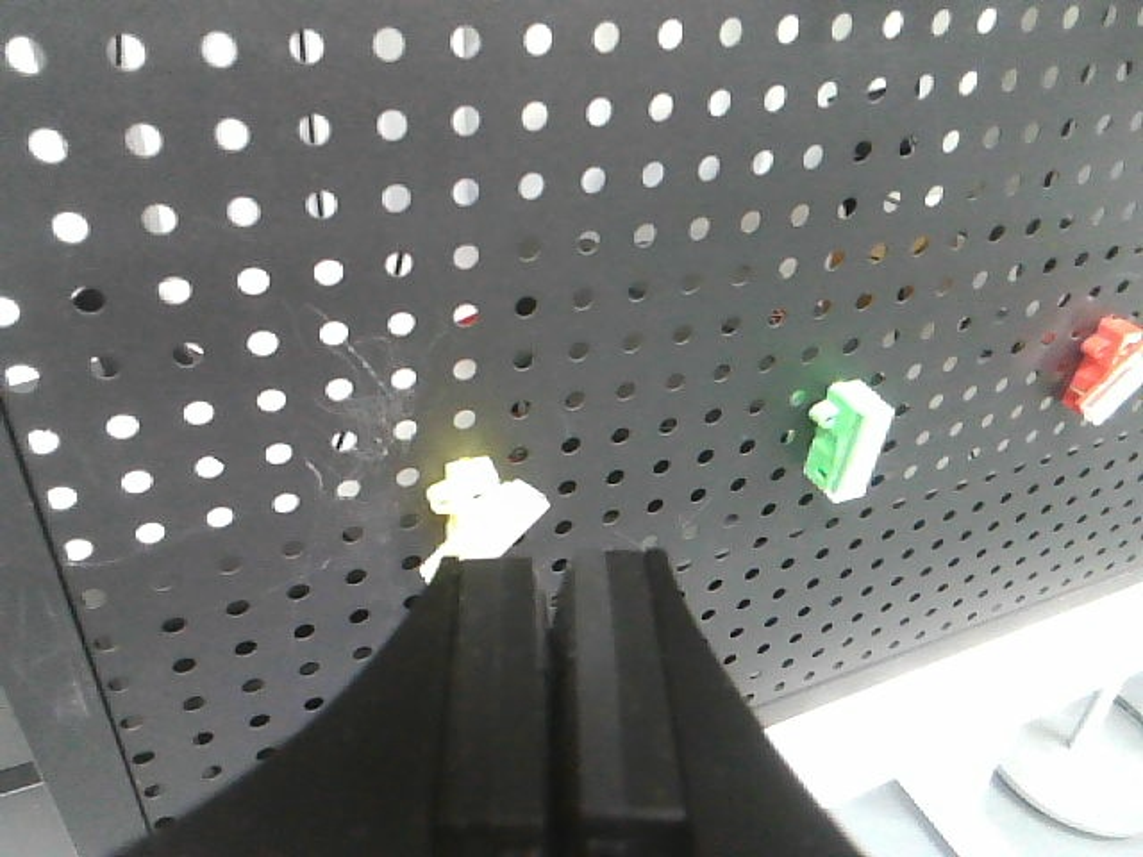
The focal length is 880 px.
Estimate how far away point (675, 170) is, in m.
0.223
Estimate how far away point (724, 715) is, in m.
0.082
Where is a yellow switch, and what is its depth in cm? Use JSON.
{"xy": [484, 506], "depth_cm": 24.1}
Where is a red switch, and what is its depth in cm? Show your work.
Pixel: (1108, 366)
Opposite edges: (1091, 421), (1127, 321)
Size in pixels = √((1127 − 1091)² + (421 − 321)²) = 106 px
Actual size ≈ 4.0 cm
Depth = focal length × actual size ÷ size in pixels = 880 × 4.0 ÷ 106 = 33.2 cm
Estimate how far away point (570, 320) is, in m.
0.233
